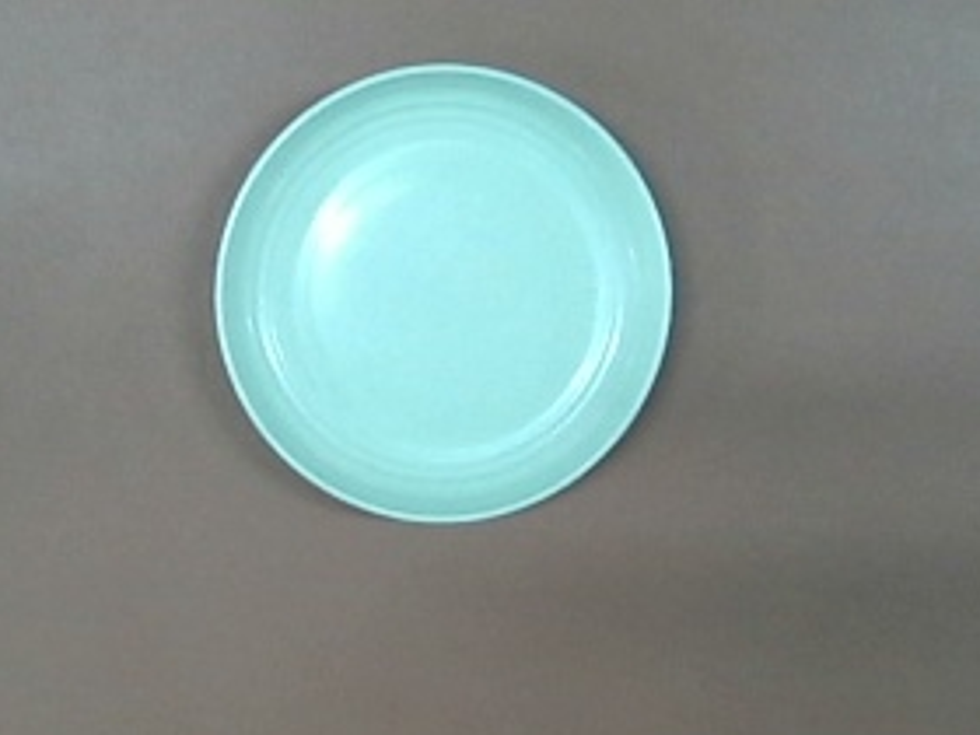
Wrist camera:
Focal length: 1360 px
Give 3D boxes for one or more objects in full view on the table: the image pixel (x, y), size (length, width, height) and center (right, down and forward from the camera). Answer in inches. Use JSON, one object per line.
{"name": "light blue plate", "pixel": [446, 292], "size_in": [7.7, 7.6, 0.8], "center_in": [-0.8, -1.2, 24.1]}

